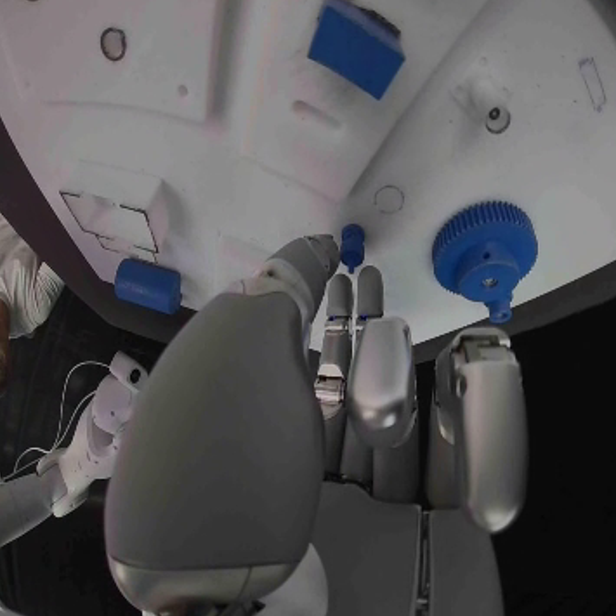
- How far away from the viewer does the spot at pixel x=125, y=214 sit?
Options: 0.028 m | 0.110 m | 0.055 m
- 0.110 m
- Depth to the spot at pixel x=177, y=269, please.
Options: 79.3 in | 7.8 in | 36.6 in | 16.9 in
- 7.8 in
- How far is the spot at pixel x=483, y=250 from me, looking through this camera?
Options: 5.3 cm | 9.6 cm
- 9.6 cm
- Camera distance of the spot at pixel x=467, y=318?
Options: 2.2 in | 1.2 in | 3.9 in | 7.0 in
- 7.0 in
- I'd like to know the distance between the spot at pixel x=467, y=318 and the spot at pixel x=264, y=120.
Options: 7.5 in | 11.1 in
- 7.5 in
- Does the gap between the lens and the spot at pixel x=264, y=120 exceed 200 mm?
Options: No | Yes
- No
